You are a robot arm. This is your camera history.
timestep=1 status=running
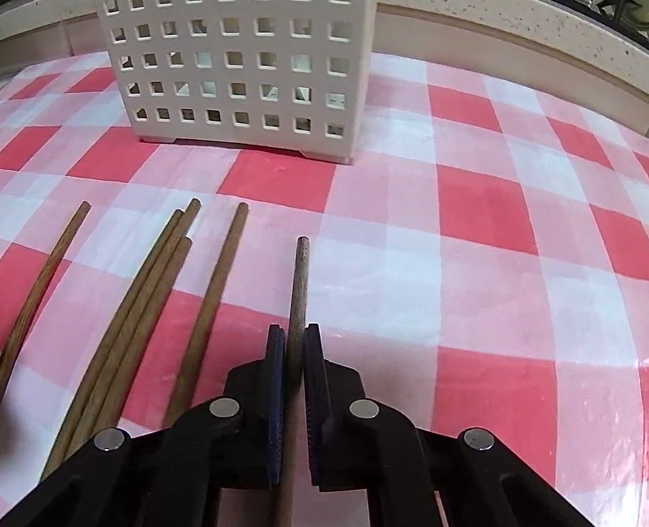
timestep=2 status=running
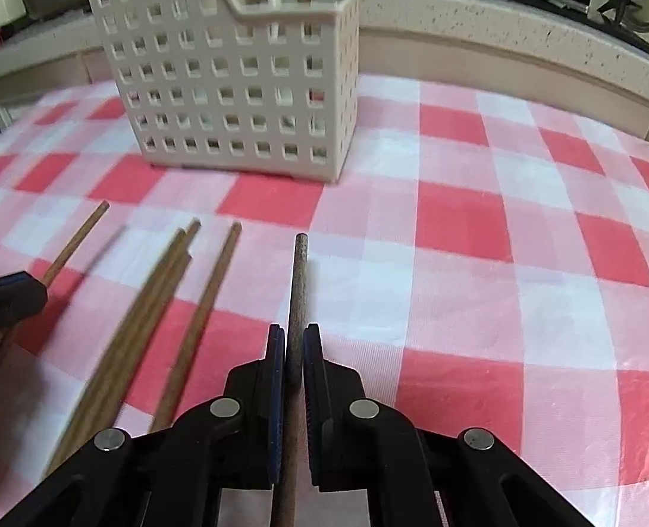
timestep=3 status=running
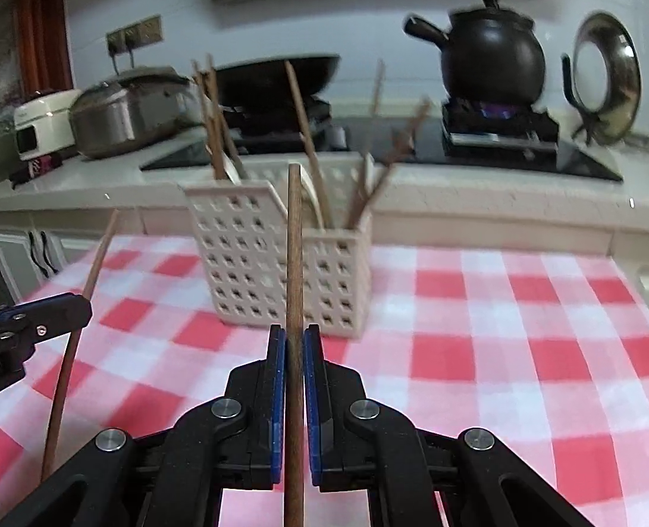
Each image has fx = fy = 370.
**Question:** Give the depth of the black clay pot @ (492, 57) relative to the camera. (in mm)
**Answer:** About 503 millimeters.

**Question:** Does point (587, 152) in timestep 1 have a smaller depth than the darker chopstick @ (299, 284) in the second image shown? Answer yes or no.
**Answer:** No.

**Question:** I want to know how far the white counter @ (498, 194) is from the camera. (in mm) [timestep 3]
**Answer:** About 391 millimeters.

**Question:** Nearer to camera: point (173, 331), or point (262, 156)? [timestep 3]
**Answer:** Point (173, 331).

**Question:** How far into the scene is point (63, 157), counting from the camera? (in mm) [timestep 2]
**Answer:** About 264 millimeters.

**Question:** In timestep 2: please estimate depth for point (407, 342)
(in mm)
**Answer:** About 152 millimeters.

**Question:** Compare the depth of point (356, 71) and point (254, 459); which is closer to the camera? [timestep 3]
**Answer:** Point (254, 459).

